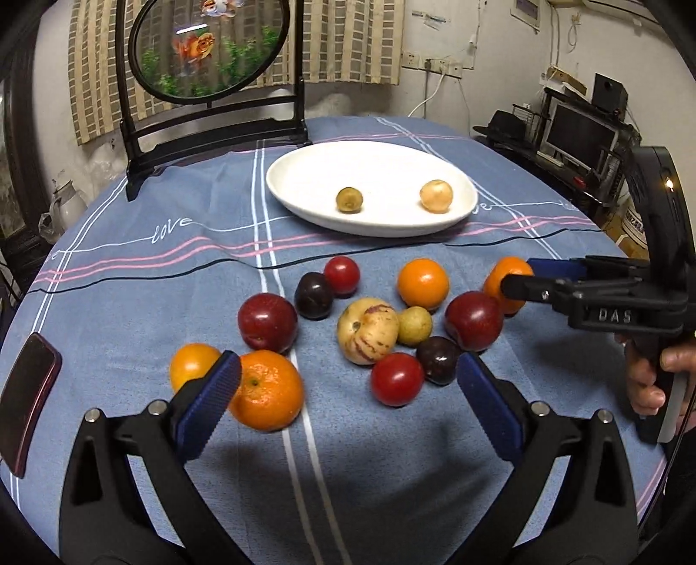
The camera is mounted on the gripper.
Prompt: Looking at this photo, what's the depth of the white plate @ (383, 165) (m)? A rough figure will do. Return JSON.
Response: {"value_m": 0.38}

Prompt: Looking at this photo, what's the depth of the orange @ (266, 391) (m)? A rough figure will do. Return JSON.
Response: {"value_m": 0.12}

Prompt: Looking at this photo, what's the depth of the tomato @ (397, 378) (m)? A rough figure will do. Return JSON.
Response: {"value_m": 0.13}

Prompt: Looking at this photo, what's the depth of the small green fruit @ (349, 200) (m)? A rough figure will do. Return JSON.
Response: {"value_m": 0.26}

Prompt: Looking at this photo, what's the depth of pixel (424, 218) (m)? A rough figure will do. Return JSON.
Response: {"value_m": 0.28}

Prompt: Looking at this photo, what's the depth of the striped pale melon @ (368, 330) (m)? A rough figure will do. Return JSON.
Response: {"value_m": 0.15}

